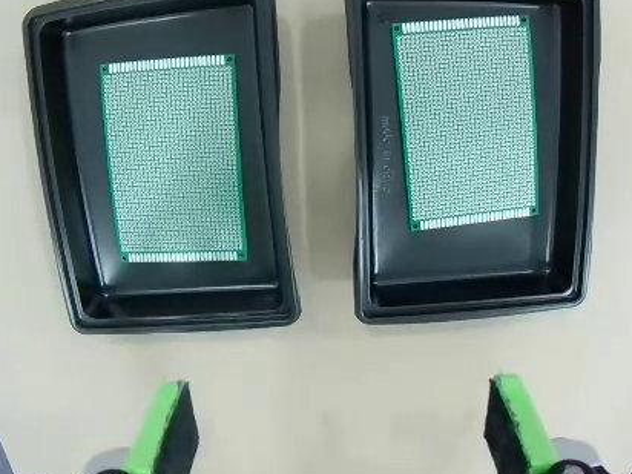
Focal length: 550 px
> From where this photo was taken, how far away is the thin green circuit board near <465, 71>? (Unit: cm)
29.9 cm.
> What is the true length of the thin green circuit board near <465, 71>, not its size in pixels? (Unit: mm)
121 mm.
